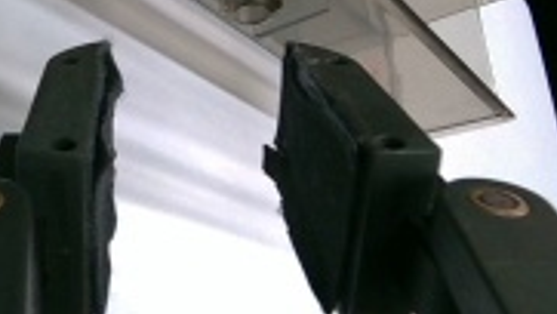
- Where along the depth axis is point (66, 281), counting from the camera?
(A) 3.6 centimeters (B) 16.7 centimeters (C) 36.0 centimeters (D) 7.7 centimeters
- D
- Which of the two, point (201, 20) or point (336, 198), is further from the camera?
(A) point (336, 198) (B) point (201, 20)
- B
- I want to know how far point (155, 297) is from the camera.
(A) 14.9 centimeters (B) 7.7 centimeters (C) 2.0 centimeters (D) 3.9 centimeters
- A
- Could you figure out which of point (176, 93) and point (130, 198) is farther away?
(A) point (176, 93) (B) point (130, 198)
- A
